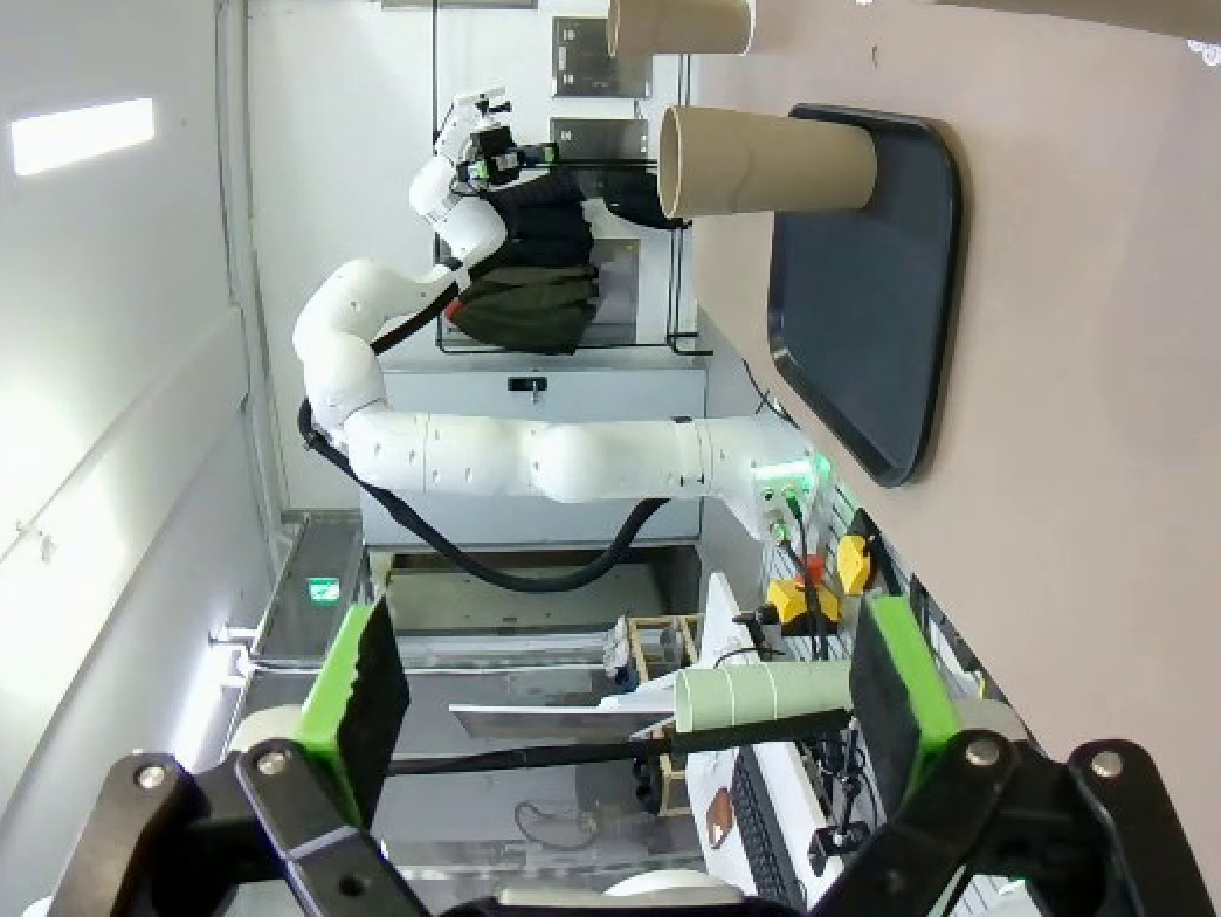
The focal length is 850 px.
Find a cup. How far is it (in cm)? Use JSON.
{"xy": [728, 162], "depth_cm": 58.7}
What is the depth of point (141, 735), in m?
2.841
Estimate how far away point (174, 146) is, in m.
3.156
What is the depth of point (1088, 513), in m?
0.377
